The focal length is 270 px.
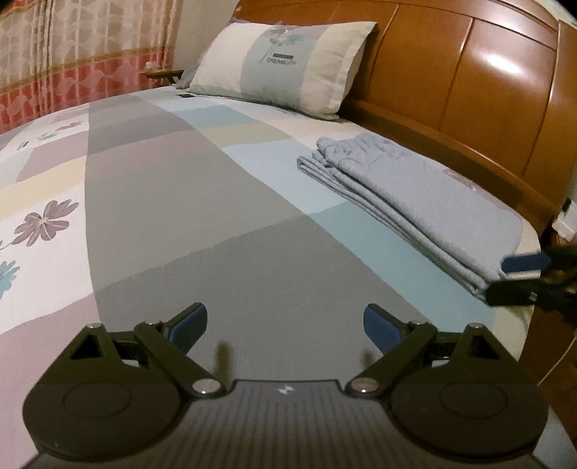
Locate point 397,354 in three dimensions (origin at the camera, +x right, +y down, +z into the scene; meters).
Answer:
(0.034, 0.035, 0.074)

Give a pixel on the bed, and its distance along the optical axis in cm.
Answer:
[202,224], 27.6 cm

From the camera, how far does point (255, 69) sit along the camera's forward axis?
2.296ft

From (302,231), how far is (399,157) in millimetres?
262

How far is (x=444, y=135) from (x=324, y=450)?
2.343 ft

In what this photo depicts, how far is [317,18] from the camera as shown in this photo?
0.77 m

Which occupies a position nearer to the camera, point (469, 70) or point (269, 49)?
point (469, 70)

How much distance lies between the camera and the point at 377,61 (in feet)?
2.12

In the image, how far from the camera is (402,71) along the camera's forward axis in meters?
0.60

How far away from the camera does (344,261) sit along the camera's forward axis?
25.7cm

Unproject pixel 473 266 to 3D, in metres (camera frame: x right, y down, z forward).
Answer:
(0.202, 0.027, 0.241)

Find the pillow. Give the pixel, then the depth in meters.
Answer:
(285, 61), 0.644 meters

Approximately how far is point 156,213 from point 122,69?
216.4 cm

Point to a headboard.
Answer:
(498, 83)

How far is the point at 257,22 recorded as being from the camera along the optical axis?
103.2 cm

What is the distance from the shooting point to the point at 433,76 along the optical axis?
21.00 inches

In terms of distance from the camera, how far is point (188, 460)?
0.04 m

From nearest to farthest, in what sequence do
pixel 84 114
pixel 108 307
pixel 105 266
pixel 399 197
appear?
pixel 108 307 < pixel 105 266 < pixel 399 197 < pixel 84 114

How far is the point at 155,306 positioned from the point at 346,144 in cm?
37.1

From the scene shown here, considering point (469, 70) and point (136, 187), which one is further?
point (469, 70)
